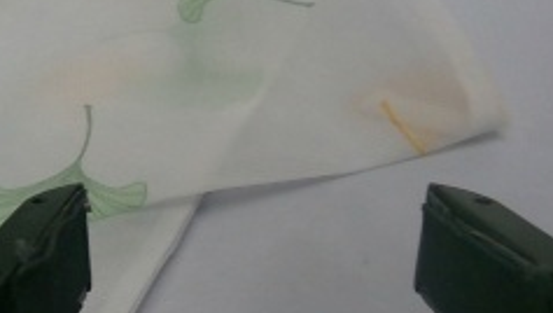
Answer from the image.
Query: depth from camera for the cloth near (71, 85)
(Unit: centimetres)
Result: 20.1 cm or so.
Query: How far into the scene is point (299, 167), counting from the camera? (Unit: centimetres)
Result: Around 17.5 cm.
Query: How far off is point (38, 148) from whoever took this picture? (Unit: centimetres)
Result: 18.0 cm or so.
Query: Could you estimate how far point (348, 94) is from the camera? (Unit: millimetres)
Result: 196 mm.
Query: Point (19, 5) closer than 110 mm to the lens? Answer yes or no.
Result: No.
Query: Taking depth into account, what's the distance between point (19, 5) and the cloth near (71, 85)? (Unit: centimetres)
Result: Approximately 7.0 cm.
